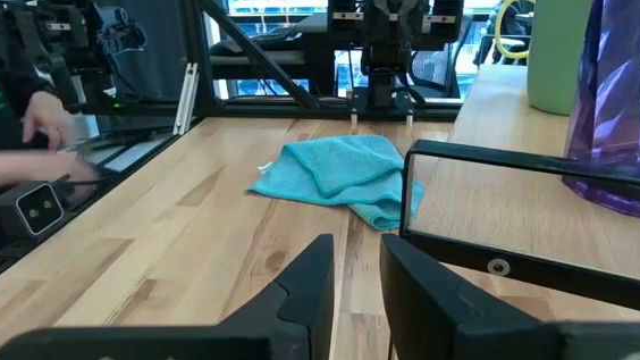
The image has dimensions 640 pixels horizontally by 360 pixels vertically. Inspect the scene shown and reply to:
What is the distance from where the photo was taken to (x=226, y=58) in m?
1.061

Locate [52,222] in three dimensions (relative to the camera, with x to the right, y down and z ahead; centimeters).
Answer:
(-29.0, 4.6, 40.2)

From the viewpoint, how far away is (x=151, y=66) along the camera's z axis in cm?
299.6

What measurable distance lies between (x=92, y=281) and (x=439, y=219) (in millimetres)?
339

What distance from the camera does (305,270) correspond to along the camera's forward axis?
7.8 centimetres

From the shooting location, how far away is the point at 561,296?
31.5 centimetres

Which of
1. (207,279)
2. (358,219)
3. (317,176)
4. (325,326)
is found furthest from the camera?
(317,176)

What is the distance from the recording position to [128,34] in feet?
2.569

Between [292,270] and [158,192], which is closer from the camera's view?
[292,270]

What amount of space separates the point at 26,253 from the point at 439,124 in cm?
65.7

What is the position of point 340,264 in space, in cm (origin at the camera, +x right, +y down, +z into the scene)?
(2.1, 8.2, 35.9)

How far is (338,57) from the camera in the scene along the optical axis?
3.467 ft

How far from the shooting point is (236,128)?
2.325 ft

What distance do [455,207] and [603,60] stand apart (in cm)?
8.2

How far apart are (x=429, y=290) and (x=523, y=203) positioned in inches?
4.31

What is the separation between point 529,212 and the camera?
15.0 cm

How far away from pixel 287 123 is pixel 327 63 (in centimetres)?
38.8

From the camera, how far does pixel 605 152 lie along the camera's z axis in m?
0.152

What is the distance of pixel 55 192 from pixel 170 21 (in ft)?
9.444

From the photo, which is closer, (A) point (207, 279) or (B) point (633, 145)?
(B) point (633, 145)

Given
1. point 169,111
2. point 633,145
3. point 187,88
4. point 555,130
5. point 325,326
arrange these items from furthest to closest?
point 169,111 → point 187,88 → point 555,130 → point 633,145 → point 325,326

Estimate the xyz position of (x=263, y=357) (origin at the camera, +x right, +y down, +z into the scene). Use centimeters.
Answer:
(-0.5, 1.7, 3.5)

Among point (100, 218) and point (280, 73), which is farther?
point (280, 73)
